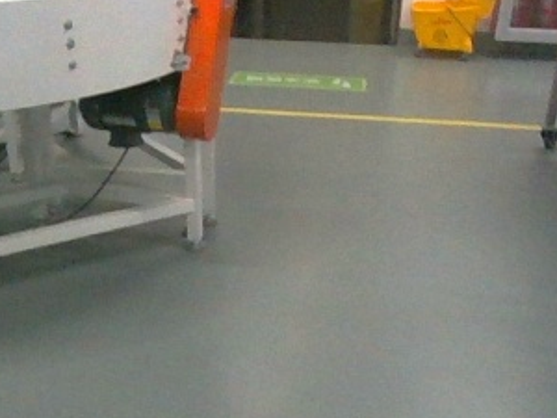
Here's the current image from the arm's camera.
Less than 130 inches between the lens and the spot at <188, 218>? yes
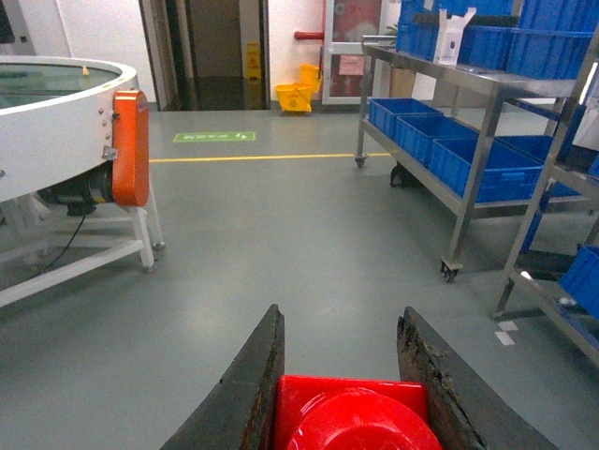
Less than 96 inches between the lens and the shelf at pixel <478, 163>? yes
